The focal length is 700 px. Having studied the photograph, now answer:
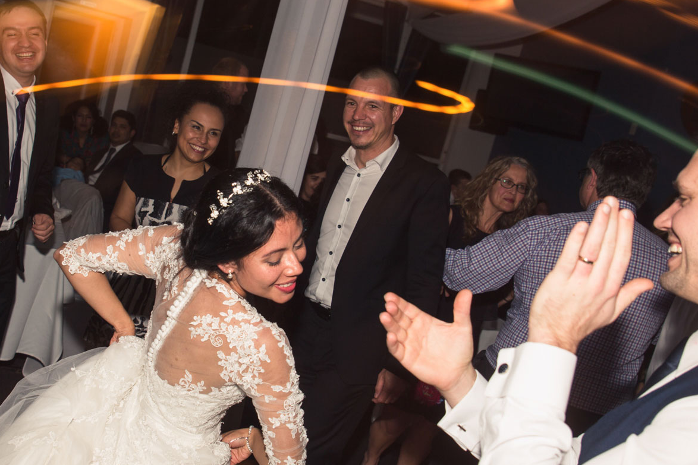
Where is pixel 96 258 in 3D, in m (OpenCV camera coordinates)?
(-0.79, 0.08, 2.10)

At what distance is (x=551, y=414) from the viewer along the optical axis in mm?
939

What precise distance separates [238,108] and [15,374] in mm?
2023

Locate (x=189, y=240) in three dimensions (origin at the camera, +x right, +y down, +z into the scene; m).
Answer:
(-0.44, 0.02, 1.88)

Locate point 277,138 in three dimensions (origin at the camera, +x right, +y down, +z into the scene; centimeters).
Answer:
(-28, -36, 270)

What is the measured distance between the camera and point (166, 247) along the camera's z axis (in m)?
2.07

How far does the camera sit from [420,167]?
2.64 meters

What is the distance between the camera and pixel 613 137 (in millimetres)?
7729

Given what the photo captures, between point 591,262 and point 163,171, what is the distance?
2366 millimetres

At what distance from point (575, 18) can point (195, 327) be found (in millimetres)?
4540

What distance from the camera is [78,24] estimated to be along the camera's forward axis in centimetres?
752

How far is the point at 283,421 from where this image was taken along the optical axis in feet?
5.69

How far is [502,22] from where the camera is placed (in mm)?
6449

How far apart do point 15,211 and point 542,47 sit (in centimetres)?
751

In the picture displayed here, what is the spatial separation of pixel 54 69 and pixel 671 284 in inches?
295

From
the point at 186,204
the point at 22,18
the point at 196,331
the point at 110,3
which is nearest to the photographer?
the point at 196,331

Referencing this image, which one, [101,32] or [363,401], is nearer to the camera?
[363,401]

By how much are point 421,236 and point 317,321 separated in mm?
537

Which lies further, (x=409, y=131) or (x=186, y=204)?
(x=409, y=131)

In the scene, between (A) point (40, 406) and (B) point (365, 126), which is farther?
(B) point (365, 126)

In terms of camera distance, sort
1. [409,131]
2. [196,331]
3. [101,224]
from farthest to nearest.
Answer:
[409,131] → [101,224] → [196,331]

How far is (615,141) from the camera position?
105 inches

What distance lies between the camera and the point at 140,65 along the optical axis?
307 inches
